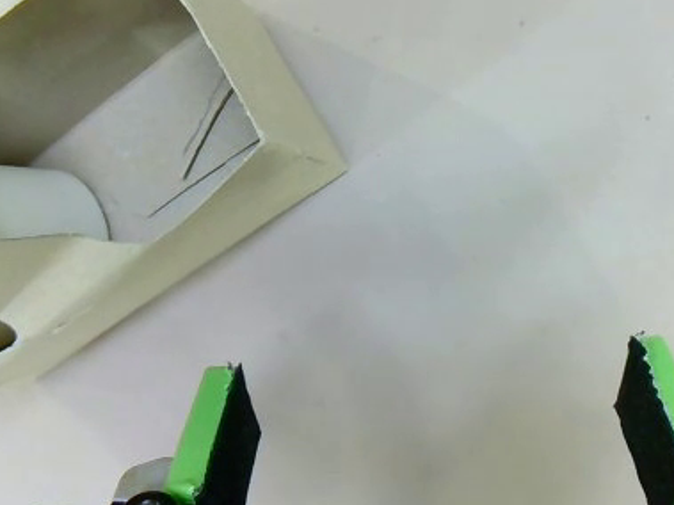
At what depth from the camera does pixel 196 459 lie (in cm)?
10.6

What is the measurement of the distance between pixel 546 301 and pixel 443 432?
0.208 ft

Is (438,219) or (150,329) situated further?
(150,329)

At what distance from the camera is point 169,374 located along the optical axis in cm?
26.5

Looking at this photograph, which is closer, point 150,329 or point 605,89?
point 605,89

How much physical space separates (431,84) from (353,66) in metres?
0.032

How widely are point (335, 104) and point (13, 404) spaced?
21.3 cm

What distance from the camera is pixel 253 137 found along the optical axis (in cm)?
25.4

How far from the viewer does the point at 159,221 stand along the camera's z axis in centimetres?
26.5

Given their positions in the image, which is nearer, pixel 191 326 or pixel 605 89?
pixel 605 89

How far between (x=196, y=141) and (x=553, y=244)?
0.148 m

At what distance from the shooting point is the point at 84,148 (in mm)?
274

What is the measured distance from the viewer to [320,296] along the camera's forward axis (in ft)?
0.816

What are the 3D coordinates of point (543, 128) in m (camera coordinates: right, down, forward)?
(0.076, -0.046, 0.227)

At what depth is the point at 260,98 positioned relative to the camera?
0.593ft

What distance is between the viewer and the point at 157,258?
0.203m

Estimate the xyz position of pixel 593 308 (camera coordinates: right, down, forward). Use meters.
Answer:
(0.094, 0.022, 0.224)

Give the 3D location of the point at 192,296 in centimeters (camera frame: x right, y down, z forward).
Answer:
(-6.0, 1.8, 26.2)

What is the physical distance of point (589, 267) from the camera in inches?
8.81

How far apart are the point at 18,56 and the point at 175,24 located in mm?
67

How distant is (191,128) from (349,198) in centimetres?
7.4
